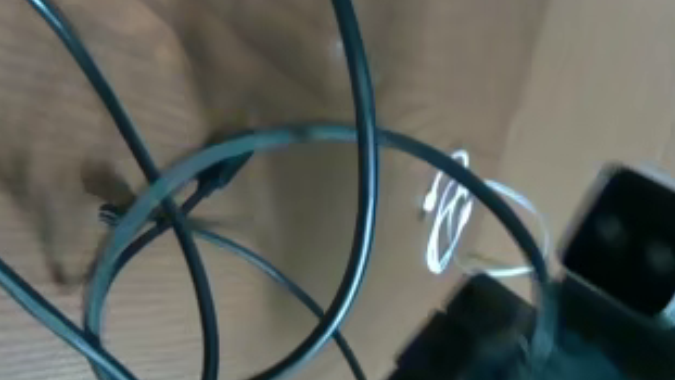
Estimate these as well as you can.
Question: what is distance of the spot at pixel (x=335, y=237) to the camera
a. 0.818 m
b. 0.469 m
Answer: b

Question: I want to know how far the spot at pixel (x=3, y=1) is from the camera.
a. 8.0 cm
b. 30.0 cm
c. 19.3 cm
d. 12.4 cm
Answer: c

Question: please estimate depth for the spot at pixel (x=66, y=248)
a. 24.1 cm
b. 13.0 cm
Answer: a

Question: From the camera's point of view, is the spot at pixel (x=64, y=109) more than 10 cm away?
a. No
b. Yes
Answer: b

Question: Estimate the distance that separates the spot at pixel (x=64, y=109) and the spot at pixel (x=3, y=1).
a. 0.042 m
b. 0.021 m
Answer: a

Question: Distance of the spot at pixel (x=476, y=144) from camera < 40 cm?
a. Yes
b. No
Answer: b

